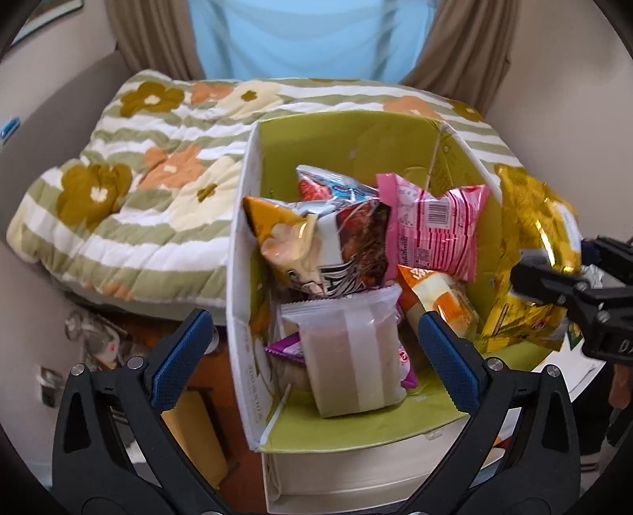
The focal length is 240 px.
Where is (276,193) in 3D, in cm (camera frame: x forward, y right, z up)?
(30.7, -5.1, 6.4)

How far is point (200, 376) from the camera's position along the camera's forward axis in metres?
0.75

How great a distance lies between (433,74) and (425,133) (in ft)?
3.90

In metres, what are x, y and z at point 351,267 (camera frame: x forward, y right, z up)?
(0.170, 0.024, -0.017)

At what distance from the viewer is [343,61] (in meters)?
1.11

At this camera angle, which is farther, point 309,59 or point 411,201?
point 309,59

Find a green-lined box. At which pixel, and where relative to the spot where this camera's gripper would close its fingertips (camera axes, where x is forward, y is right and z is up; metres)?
(348, 138), offset (0.154, 0.040, 0.166)

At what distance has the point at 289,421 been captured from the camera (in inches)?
5.47

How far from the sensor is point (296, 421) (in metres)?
0.14

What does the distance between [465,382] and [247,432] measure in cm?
11.1

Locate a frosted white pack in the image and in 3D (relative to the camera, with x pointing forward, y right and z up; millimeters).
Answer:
[350, 356], at (146, 22, -74)

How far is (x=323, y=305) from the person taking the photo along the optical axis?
0.535 ft

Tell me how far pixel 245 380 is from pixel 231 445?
2.844 feet

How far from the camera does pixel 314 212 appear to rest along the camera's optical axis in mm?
176

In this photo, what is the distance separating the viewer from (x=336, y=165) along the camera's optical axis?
12.15 inches

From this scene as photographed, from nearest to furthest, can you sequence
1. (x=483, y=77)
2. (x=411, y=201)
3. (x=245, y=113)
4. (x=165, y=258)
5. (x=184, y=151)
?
(x=411, y=201), (x=165, y=258), (x=184, y=151), (x=245, y=113), (x=483, y=77)

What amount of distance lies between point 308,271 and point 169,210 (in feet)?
1.78

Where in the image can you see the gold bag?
[533,253]

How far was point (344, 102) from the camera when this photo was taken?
86.7 cm

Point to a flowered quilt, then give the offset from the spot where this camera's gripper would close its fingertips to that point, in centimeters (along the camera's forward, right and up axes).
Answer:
[138,197], offset (41.9, -50.6, 16.5)

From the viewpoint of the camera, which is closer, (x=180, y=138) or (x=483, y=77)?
(x=180, y=138)
